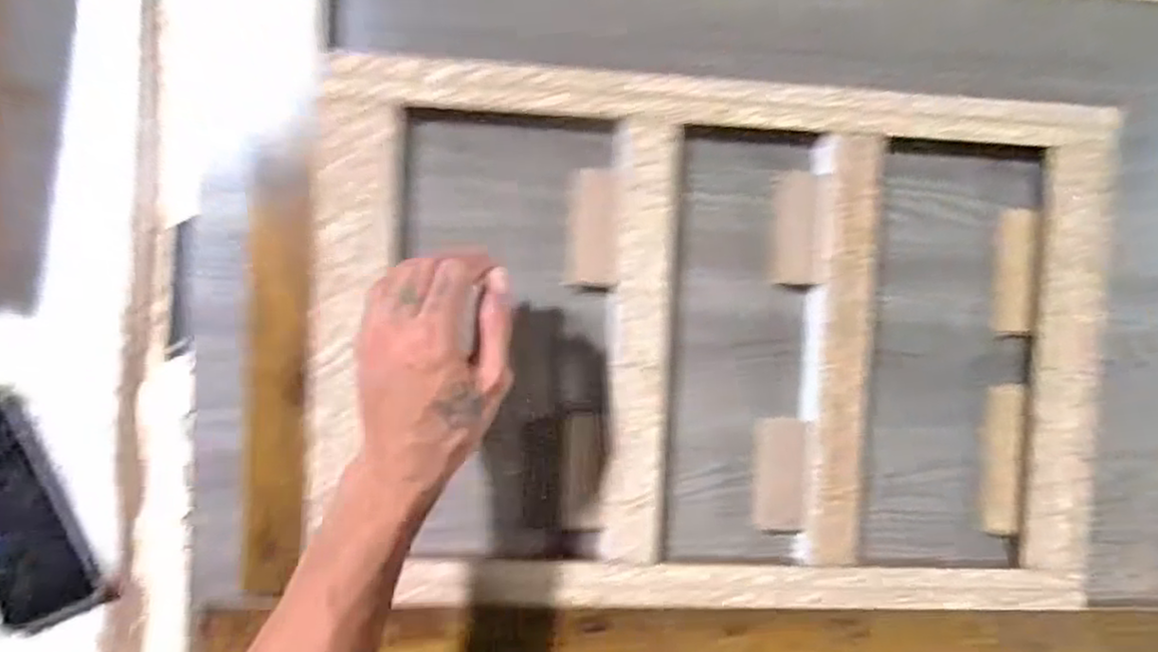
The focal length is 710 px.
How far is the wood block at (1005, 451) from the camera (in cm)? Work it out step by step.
Endpoints: (1007, 383), (998, 536)
Actual span ~ 11.6 cm
Span in the image = sqrt((1007 - 998)**2 + (536 - 383)**2) = 153 px
Depth = focal length * actual span / span in the image = 710 * 11.6 / 153 = 53.8 cm
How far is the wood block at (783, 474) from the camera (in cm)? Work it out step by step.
Endpoints: (780, 416), (780, 533)
Actual span ~ 8.7 cm
Span in the image = 533 - 416 = 117 px
Depth = focal length * actual span / span in the image = 710 * 8.7 / 117 = 52.8 cm
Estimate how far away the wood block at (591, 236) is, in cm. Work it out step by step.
Endpoints: (592, 167), (590, 288)
Actual span ~ 8.5 cm
Span in the image = sqrt((592 - 590)**2 + (288 - 167)**2) = 121 px
Depth = focal length * actual span / span in the image = 710 * 8.5 / 121 = 49.9 cm
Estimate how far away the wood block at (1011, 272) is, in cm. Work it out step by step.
Endpoints: (1018, 208), (1011, 336)
Actual span ~ 9.6 cm
Span in the image = sqrt((1018 - 1011)**2 + (336 - 208)**2) = 128 px
Depth = focal length * actual span / span in the image = 710 * 9.6 / 128 = 53.2 cm
